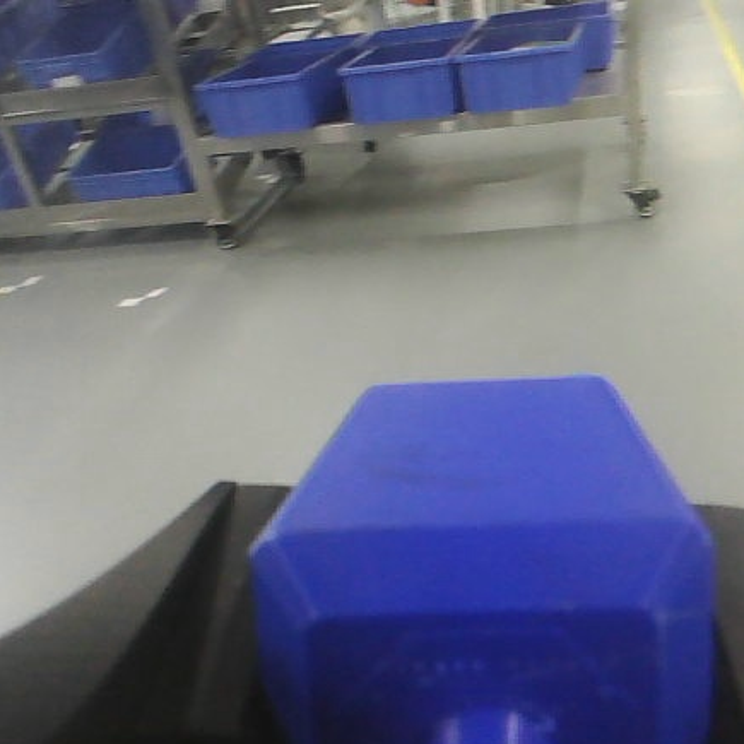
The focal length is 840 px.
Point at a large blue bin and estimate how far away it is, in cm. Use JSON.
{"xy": [484, 606], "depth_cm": 7.6}
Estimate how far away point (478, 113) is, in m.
2.450
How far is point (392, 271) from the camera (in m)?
2.526
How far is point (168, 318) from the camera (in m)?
2.479
